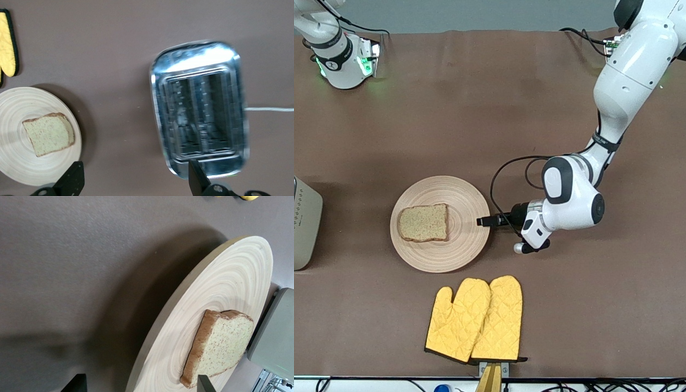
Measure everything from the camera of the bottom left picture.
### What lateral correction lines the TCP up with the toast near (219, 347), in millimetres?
104 mm right

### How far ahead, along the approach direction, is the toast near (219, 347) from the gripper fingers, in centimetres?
About 10.0 cm

